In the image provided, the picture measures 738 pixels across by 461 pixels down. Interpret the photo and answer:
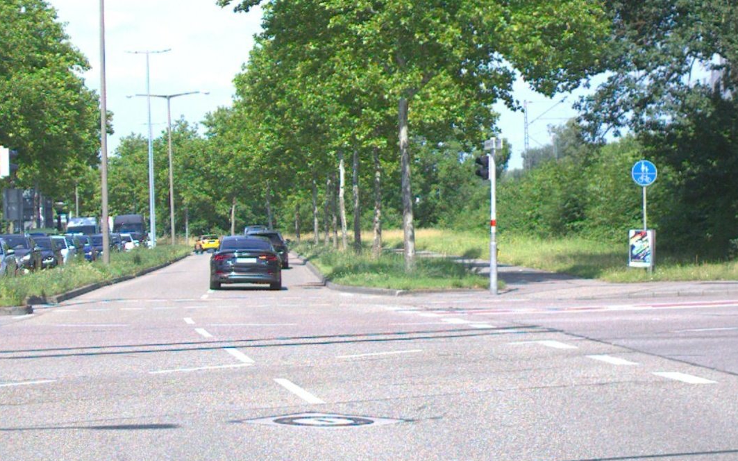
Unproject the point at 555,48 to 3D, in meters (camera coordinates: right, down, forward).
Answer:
(4.48, -4.35, 57.43)

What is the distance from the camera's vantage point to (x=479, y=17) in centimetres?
5603

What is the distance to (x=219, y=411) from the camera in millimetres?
17917

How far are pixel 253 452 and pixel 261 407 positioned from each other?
11.4ft

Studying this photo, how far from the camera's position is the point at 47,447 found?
1515cm

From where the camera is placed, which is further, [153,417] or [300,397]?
[300,397]

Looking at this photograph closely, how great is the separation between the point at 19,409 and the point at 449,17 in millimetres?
38704

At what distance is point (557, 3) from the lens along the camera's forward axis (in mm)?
57907

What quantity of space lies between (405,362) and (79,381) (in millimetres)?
3993

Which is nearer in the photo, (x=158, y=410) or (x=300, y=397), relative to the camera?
(x=158, y=410)

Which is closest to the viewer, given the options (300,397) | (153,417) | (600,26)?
(153,417)

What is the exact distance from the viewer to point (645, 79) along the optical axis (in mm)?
66025

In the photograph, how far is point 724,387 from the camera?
20.1 meters

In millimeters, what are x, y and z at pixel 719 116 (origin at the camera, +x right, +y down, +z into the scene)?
(9783, -3151, 66840)

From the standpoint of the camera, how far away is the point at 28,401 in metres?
19.0

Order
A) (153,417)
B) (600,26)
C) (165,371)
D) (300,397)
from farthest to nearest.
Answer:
(600,26), (165,371), (300,397), (153,417)

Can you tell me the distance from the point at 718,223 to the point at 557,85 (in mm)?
15851

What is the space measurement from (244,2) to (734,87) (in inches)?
705

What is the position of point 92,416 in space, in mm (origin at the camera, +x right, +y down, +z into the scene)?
(-2042, 1365, 17520)

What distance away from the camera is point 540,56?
187 feet

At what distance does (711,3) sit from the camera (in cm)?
6352

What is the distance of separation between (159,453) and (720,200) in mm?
56647

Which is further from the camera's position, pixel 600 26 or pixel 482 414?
pixel 600 26
